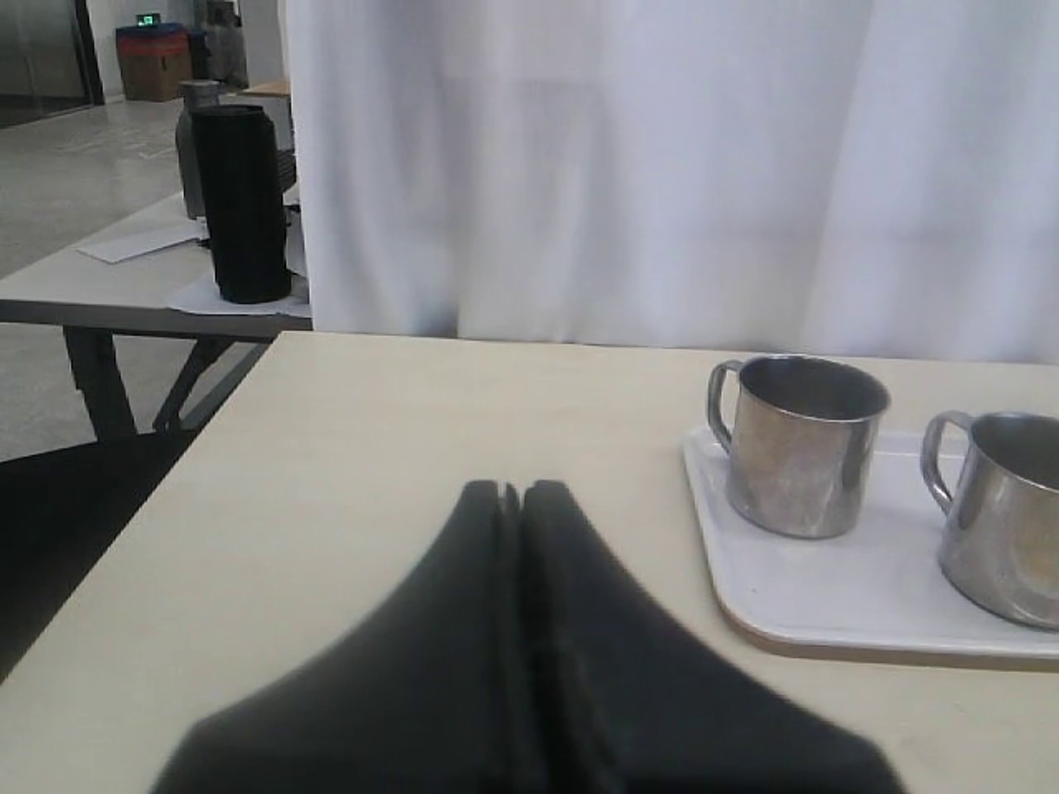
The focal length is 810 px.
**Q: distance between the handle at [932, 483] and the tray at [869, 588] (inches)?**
~3.9 in

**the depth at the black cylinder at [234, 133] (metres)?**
~0.801 m

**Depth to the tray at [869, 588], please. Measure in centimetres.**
~46.2 cm

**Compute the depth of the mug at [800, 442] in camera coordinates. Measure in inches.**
~18.7 in

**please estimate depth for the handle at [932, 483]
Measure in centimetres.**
~52.0 cm

